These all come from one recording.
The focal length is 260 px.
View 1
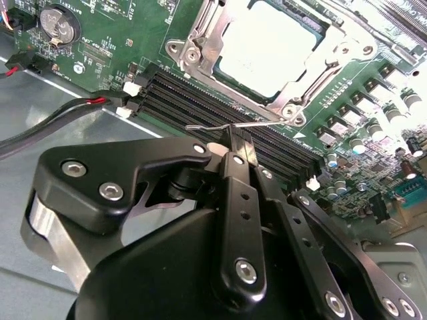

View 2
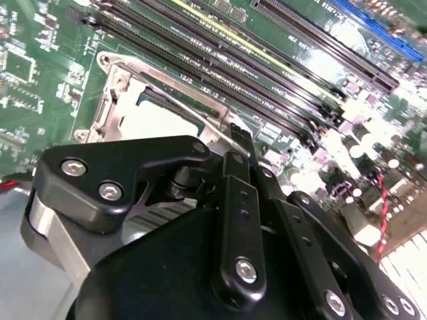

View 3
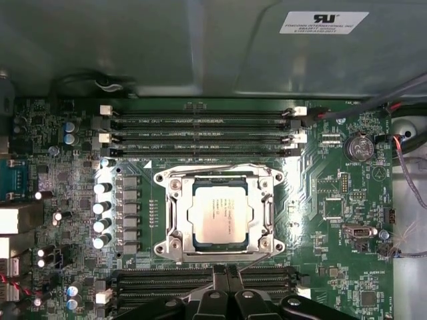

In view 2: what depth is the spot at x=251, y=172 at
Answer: 0.127 m
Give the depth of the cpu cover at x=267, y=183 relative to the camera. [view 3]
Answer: 0.205 m
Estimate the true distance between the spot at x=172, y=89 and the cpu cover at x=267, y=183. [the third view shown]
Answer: 0.102 m
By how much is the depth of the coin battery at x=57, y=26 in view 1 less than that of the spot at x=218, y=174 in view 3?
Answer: 0.051 m
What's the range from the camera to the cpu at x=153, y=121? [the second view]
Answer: 0.160 m
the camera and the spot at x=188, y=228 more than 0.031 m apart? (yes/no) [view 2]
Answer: yes
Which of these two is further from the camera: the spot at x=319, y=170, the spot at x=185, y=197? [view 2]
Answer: the spot at x=319, y=170
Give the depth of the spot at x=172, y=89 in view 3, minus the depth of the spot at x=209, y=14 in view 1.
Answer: 0.062 m
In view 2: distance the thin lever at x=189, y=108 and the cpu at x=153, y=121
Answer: 0.023 m
